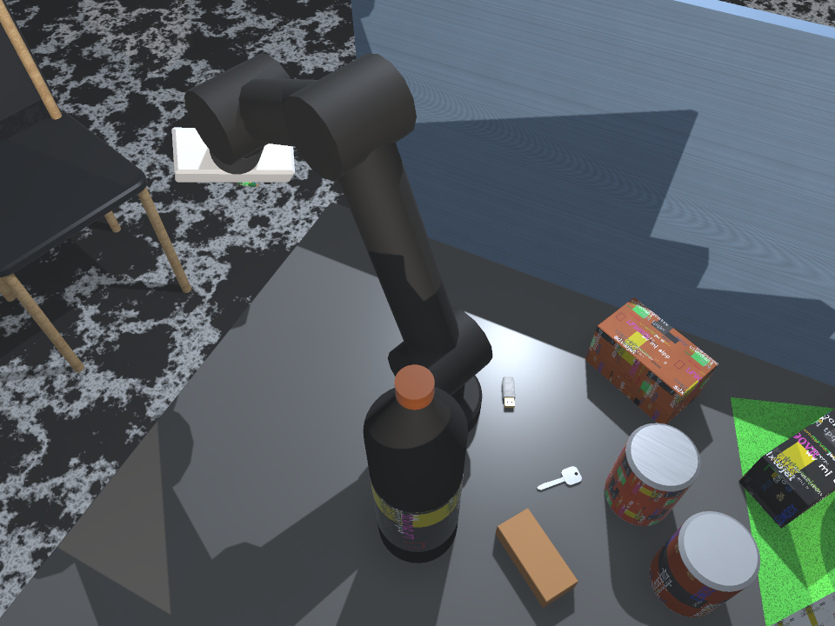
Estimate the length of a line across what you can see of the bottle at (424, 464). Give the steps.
Physical span ~ 8.0 cm
Endpoints: (368, 464), (464, 464)
Span in pixels = 464 - 368 = 96 px
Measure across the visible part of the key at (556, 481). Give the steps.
Physical span ~ 5.1 cm
Endpoints: (538, 489), (578, 473)
Span in pixels = sqrt((578 - 538)**2 + (489 - 473)**2) = 43 px
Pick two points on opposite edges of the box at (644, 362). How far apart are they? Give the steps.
Physical span ~ 9.9 cm
Endpoints: (620, 391), (674, 329)
Span in pixels = sqrt((674 - 620)**2 + (391 - 329)**2) = 82 px
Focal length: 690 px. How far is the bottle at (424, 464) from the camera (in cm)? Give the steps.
Depth = focal length * physical span / span in pixels = 690 * 8.0 / 96 = 57.5 cm
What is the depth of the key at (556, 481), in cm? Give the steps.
Depth = focal length * physical span / span in pixels = 690 * 5.1 / 43 = 81.8 cm
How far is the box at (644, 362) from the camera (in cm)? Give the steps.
Depth = focal length * physical span / span in pixels = 690 * 9.9 / 82 = 83.3 cm
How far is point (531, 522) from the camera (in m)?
0.740
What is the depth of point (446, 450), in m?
0.552
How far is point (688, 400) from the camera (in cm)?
82.5
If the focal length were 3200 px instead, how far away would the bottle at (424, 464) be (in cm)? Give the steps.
Depth = focal length * physical span / span in pixels = 3200 * 8.0 / 96 = 266.7 cm
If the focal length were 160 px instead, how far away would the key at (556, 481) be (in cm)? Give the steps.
Depth = focal length * physical span / span in pixels = 160 * 5.1 / 43 = 19.0 cm
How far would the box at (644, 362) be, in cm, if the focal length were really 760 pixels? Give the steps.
Depth = focal length * physical span / span in pixels = 760 * 9.9 / 82 = 91.8 cm
